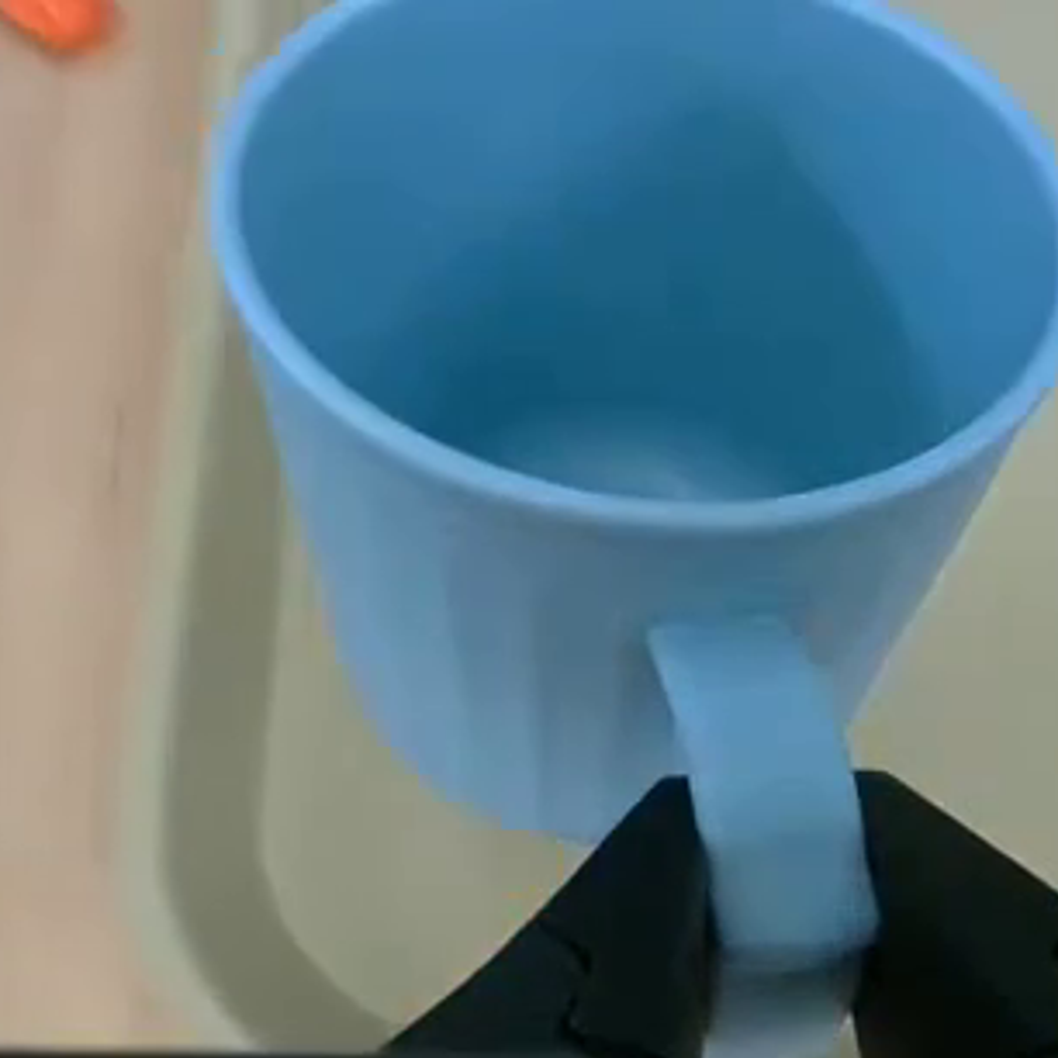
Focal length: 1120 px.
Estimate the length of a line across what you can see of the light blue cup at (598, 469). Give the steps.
Physical size ≈ 6.7 cm
Opposite edges: (252, 351), (930, 583)
Apparent size = sqrt((930 - 252)^2 + (583 - 351)^2) = 717 px
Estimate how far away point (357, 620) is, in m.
0.125
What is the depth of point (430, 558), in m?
0.102
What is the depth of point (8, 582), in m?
0.246
